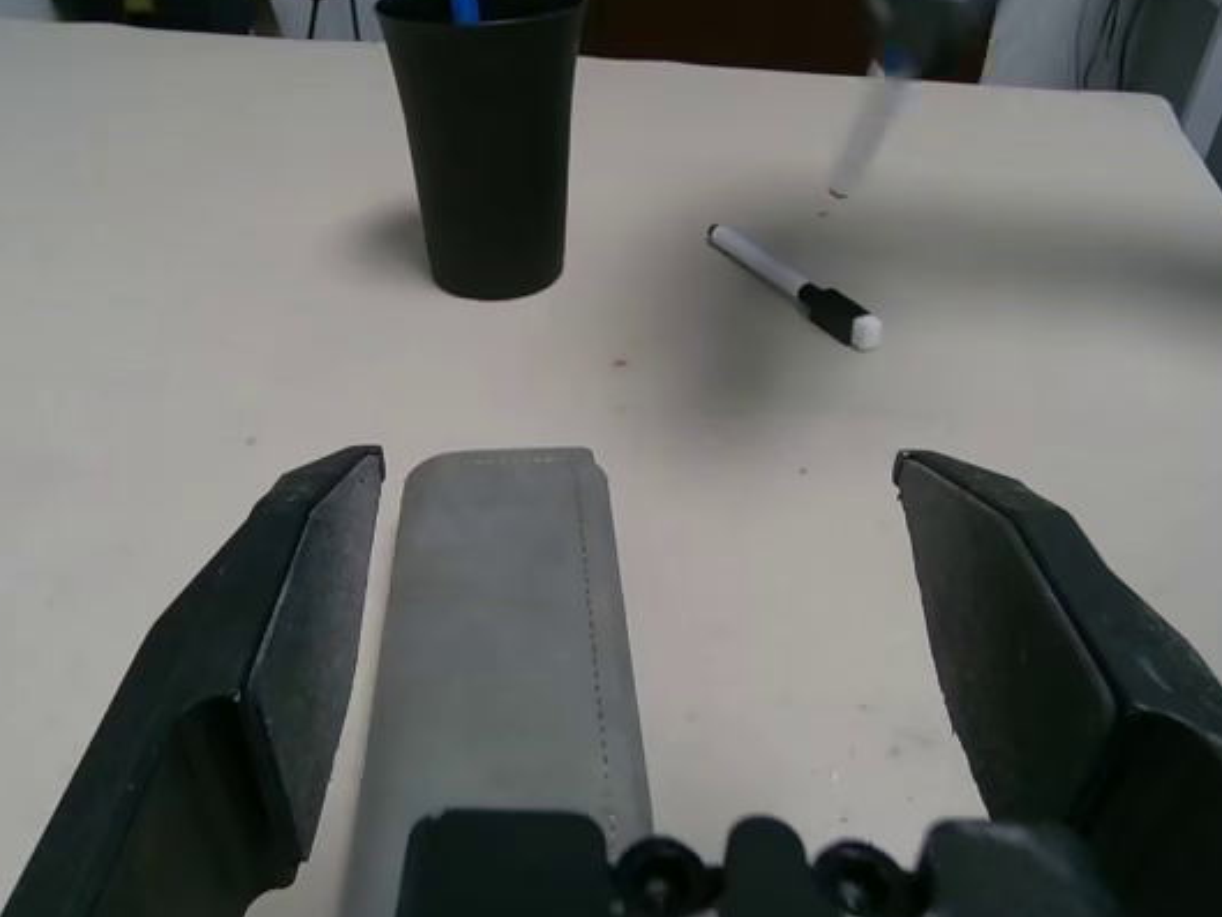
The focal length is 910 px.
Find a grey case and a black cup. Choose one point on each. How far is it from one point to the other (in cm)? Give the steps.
Grey case: at (502, 701), depth ≈ 18.8 cm
Black cup: at (488, 84), depth ≈ 32.5 cm
Gap across the image ≈ 17.4 cm
Depth gap = 32.5 - 18.8 = 13.7 cm
Total distance = √(gap across the image² + depth gap²) = √(17.4² + 13.7²) = 22.1 cm
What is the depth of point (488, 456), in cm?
25.4
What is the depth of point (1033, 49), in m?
2.02
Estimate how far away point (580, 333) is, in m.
0.36
